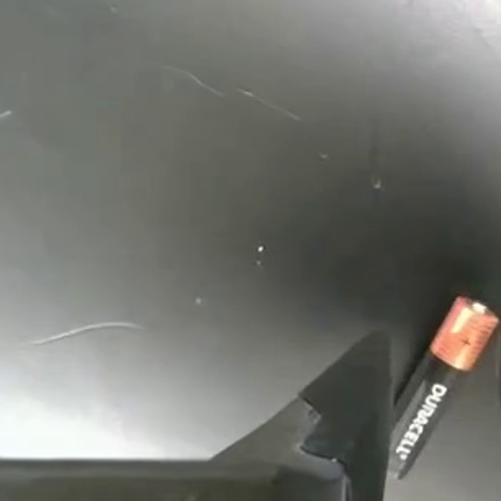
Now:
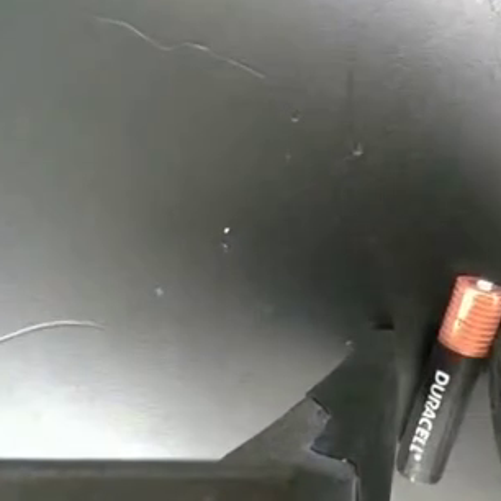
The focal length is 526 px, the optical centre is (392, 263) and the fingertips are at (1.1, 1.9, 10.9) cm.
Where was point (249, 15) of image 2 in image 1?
[290, 70]
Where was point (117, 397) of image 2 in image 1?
[151, 391]
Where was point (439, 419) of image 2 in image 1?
[428, 424]
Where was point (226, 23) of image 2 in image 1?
[270, 73]
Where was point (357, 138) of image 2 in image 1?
[378, 174]
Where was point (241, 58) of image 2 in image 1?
[280, 102]
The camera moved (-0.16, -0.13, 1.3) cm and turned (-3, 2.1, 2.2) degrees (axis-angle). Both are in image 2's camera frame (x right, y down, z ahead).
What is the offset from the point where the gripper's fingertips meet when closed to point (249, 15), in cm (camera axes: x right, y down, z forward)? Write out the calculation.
Same point in image 1: (290, 70)
Lens distortion: small
With the camera's turn undone = (290, 70) rotated by (3, -2.1, -2.2) degrees = (259, 41)
Disparity in y = 41 - 15 = 26 px
Pixels from centre = 41 - 263 = -222 px
Depth = (focal length * move down - pixels from centre * move ahead) / disparity = (526 * (-0.13) - (-222) * 1.3) / 26 = (-68.38 - (-288.6)) / 26 = 220.22 / 26 = 8.5 cm
Right of the camera = (x - centre x) * depth / focal length = (249 - 392) * 8.5 / 526 = -2.3 cm
Down from the camera = (y - centre y) * depth / focal length = (15 - 263) * 8.5 / 526 = -4.0 cm
From the fingertips = (right, down, depth) - fingertips = (-2.3, -4.0, 8.5) - (1.1, 1.9, 10.9) = (-3.4, -5.9, -2.4) cm
Between the fingers? no
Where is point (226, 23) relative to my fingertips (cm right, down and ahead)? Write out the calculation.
Same point in image 1: (270, 73)
Lens distortion: small
With the camera's turn undone = (270, 73) rotated by (3, -2.1, -2.2) degrees = (239, 45)
Disparity in y = 45 - 23 = 22 px
Pixels from centre = 45 - 263 = -218 px
Depth = (focal length * move down - pixels from centre * move ahead) / disparity = (526 * (-0.13) - (-218) * 1.3) / 22 = (-68.38 - (-283.4)) / 22 = 215.02 / 22 = 9.8 cm
Right of the camera = (x - centre x) * depth / focal length = (226 - 392) * 9.8 / 526 = -3.1 cm
Down from the camera = (y - centre y) * depth / focal length = (23 - 263) * 9.8 / 526 = -4.5 cm
From the fingertips = (right, down, depth) - fingertips = (-3.1, -4.5, 9.8) - (1.1, 1.9, 10.9) = (-4.2, -6.4, -1.1) cm
Between the fingers? no
